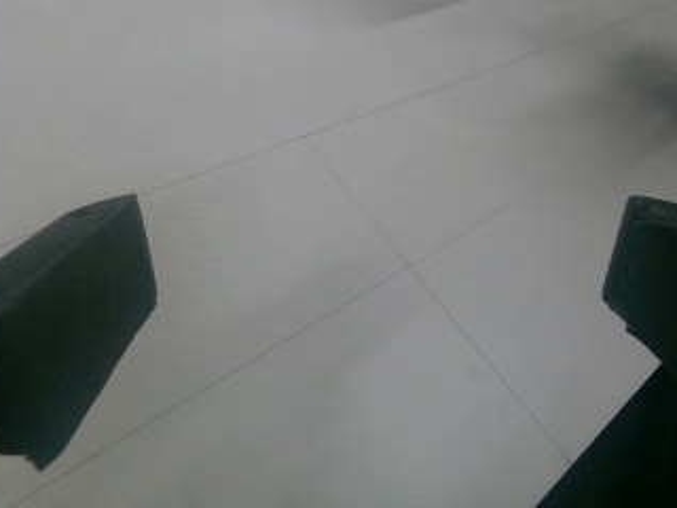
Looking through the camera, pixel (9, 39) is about 24.3 cm away.
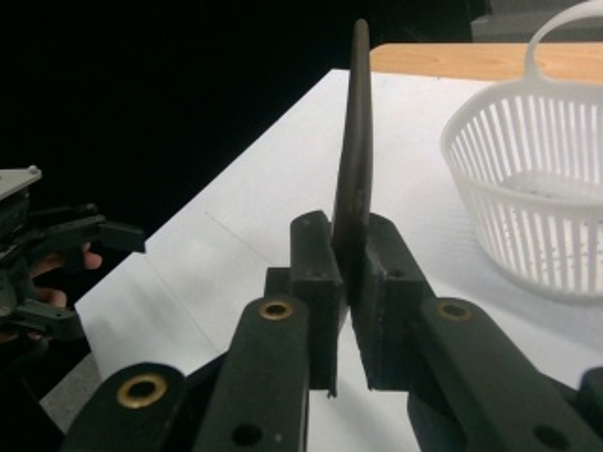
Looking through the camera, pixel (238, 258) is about 43.8 cm away.
